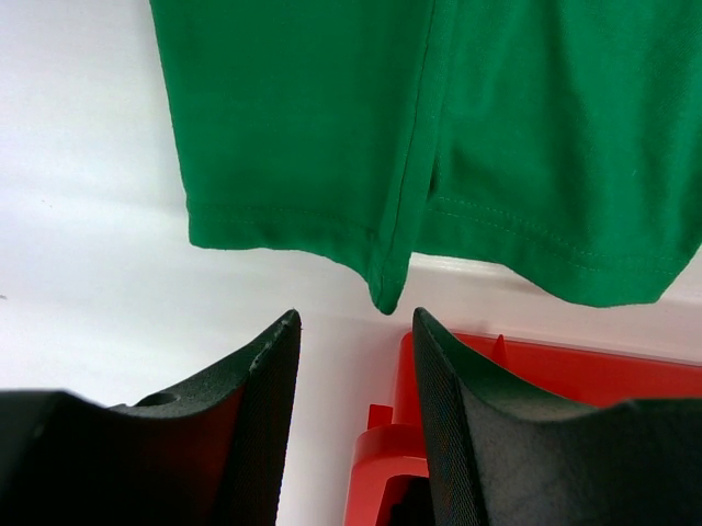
From the hand's current position, the green cloth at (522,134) is to the right.
The green cloth lies ahead of the gripper tips, along the gripper axis, by 4.5 cm.
